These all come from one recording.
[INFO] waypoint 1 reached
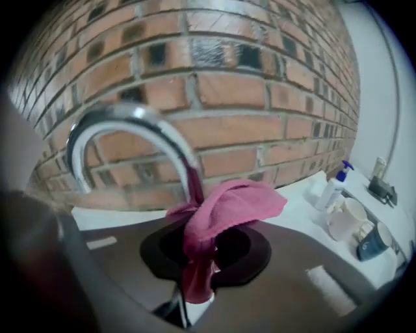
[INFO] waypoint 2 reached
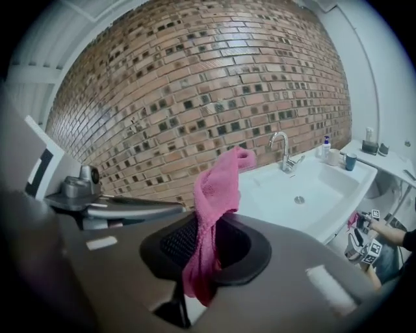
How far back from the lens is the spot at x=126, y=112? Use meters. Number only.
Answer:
0.438
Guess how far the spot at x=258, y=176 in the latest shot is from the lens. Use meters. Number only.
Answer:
0.551
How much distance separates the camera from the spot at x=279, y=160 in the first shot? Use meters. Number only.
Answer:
0.200
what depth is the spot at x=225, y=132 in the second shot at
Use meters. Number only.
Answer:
0.508
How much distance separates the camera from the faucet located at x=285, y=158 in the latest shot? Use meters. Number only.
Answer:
0.495
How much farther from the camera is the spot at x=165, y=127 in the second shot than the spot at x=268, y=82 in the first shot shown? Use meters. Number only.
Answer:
0.368
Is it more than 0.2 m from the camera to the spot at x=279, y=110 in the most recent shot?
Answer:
Yes.
